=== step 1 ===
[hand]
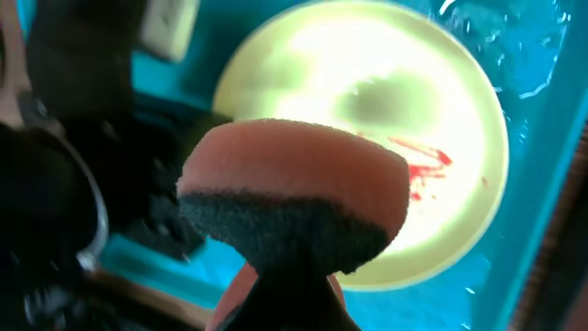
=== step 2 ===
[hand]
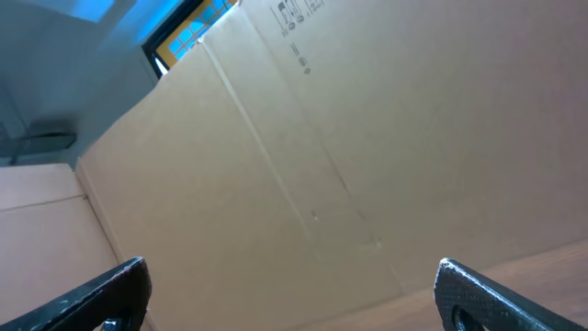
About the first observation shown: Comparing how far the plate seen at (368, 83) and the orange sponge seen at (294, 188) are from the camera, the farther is the plate.
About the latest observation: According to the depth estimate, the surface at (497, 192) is 54.8 centimeters from the camera.
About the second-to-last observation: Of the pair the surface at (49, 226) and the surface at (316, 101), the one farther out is the surface at (316, 101).
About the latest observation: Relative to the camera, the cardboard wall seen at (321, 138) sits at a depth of 66.8 centimeters.
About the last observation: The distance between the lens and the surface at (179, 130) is 82.9 centimeters.
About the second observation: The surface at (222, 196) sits 80.0 centimeters from the camera.
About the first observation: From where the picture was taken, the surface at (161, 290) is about 31.3 centimeters away.
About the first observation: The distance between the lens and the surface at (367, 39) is 17.8 centimeters.
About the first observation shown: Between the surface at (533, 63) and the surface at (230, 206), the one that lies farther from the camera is the surface at (533, 63).
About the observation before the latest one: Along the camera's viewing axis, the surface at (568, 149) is 15.5 centimeters out.
